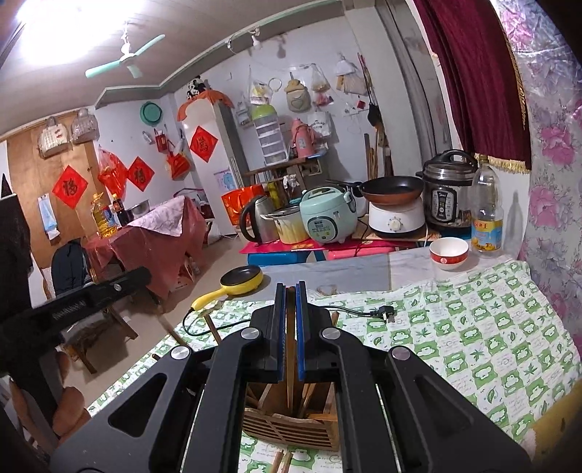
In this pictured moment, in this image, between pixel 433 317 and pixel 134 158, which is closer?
pixel 433 317

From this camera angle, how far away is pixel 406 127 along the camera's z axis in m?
1.704

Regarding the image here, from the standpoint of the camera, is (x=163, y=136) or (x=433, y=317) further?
(x=163, y=136)

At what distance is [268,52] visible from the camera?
188.5 centimetres

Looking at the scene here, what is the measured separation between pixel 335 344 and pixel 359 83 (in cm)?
236.6

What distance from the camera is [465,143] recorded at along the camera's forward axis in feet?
2.130

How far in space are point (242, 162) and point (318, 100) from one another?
111.1 centimetres

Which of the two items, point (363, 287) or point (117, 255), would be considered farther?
point (117, 255)

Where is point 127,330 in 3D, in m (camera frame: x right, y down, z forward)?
(-1.269, 0.759, 1.269)

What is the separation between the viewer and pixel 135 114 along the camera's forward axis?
6.718 feet

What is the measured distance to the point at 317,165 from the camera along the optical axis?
2.013m

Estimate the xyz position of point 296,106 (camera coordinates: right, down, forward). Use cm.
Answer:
(4.9, -130.2, 206.1)

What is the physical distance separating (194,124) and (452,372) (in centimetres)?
278.1

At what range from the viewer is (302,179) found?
78.86 inches

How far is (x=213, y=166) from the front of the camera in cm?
235.7

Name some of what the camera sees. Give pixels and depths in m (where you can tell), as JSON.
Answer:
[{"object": "wooden chopstick", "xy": [290, 349]}, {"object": "plug", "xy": [386, 313], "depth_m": 0.417}]

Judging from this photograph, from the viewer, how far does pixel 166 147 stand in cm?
252.3

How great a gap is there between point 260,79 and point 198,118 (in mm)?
824
